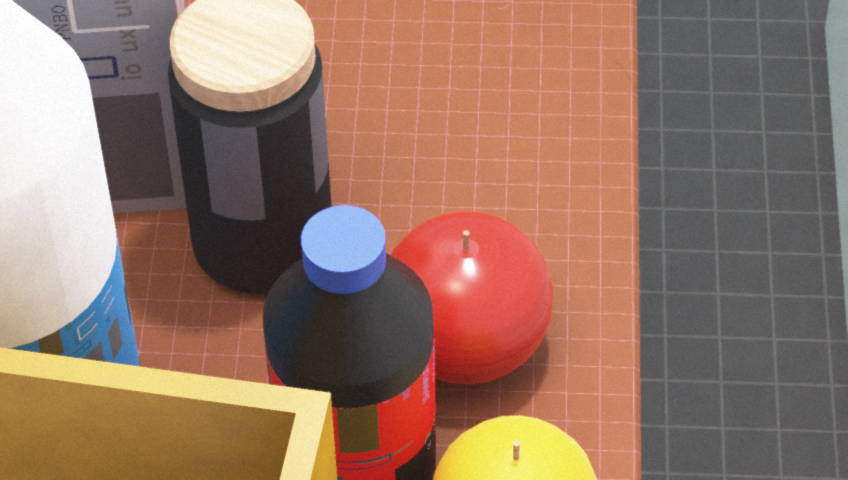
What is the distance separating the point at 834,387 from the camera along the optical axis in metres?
1.778

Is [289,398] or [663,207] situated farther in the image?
[663,207]

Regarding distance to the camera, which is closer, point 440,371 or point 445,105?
point 440,371

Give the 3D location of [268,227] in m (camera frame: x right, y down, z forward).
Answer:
(-0.064, -0.005, 1.008)

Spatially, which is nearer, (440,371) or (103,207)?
(103,207)

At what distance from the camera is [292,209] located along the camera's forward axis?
39.57 inches

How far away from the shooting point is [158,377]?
0.756 m

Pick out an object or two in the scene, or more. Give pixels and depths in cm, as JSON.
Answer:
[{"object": "jar", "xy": [249, 135], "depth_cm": 96.1}]

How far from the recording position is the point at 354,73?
112.7 cm

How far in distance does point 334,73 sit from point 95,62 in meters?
0.158

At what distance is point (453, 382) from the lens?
3.283 ft

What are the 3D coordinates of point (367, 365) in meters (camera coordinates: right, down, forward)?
(-0.021, 0.046, 0.890)

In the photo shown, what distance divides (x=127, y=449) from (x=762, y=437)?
1030 mm

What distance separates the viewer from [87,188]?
0.819 m

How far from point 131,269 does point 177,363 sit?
0.180ft

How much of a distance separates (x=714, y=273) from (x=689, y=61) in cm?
21.4

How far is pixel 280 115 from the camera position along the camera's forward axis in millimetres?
959

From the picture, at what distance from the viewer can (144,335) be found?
1.037 metres
